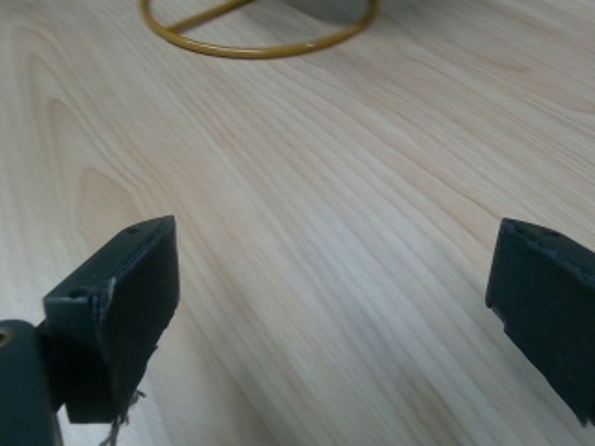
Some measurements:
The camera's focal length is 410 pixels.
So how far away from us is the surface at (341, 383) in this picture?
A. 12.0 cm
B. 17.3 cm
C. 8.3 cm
A
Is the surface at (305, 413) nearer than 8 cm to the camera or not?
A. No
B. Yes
A
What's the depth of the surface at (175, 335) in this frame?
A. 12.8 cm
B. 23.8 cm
A
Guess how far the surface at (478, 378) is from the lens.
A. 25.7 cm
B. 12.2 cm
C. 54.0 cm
B
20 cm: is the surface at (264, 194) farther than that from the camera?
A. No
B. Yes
A
